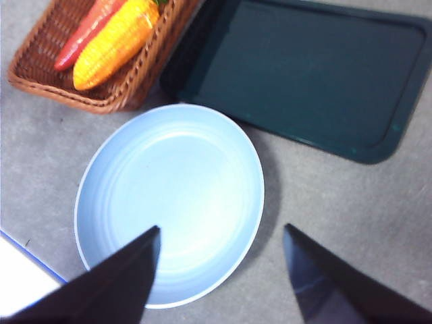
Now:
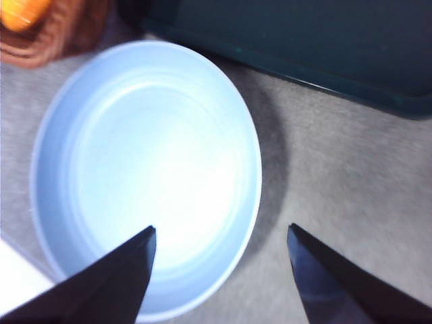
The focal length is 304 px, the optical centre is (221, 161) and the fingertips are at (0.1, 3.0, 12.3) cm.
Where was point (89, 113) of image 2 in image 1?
[132, 151]
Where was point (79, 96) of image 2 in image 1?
[126, 138]
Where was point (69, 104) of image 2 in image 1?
[117, 143]
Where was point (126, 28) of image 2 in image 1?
[165, 97]
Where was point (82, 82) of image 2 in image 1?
[131, 128]
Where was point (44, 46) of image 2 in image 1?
[114, 100]
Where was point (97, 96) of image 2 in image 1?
[140, 139]
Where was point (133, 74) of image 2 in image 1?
[170, 126]
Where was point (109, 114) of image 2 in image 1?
[146, 153]
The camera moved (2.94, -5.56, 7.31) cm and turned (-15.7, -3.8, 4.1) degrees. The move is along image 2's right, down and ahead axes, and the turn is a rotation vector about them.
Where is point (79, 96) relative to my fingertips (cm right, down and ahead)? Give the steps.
Match in image 1: (126, 138)
Lens distortion: small
Corrected for the turn = (126, 138) rotated by (15.7, 3.8, -4.1) degrees = (139, 58)
Parallax in x = 139 - 79 = 60 px
Pixels from centre = 139 - 221 = -82 px
Depth = (focal length * move right - pixels from centre * move ahead) / parallax = (304 * 2.94 - (-82) * 7.31) / 60 = (893.76 - (-599.42)) / 60 = 1493.18 / 60 = 24.9 cm
Right of the camera = (x - centre x) * depth / focal length = (79 - 221) * 24.9 / 304 = -11.6 cm
Down from the camera = (y - centre y) * depth / focal length = (96 - 161) * 24.9 / 304 = -5.3 cm
From the fingertips = (right, down, depth) - fingertips = (-11.6, -5.3, 24.9) - (0.1, 3.0, 12.3) = (-11.7, -8.3, 12.6) cm
Between the fingers? no
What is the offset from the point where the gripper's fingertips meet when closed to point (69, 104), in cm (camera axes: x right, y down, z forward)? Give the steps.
Match in image 1: (117, 143)
Lens distortion: small
Corrected for the turn = (117, 143) rotated by (15.7, 3.8, -4.1) degrees = (130, 64)
Parallax in x = 130 - 69 = 61 px
Pixels from centre = 130 - 221 = -91 px
Depth = (focal length * move right - pixels from centre * move ahead) / parallax = (304 * 2.94 - (-91) * 7.31) / 61 = (893.76 - (-665.21)) / 61 = 1558.97 / 61 = 25.6 cm
Right of the camera = (x - centre x) * depth / focal length = (69 - 221) * 25.6 / 304 = -12.8 cm
Down from the camera = (y - centre y) * depth / focal length = (104 - 161) * 25.6 / 304 = -4.8 cm
From the fingertips = (right, down, depth) - fingertips = (-12.8, -4.8, 25.6) - (0.1, 3.0, 12.3) = (-12.9, -7.8, 13.3) cm
Between the fingers? no
